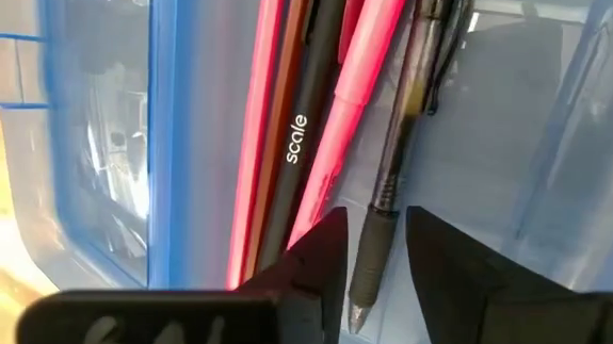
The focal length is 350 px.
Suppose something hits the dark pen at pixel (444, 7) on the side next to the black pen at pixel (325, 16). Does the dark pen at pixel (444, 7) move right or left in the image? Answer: Right.
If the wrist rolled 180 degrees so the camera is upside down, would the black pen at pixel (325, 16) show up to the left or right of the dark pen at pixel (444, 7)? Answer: Right.
